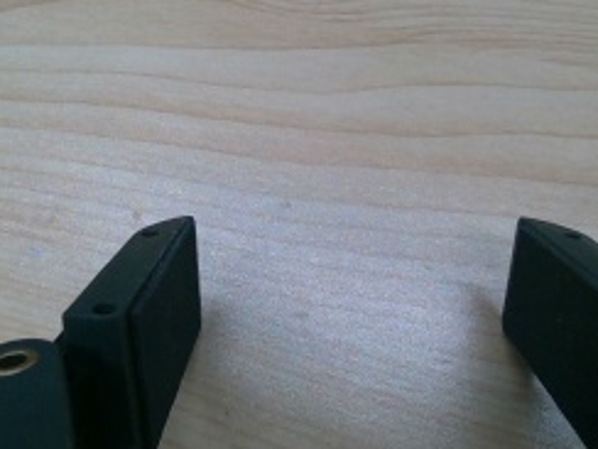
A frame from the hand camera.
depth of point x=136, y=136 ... 133mm
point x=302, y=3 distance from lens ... 156mm
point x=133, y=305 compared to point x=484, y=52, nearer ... point x=133, y=305
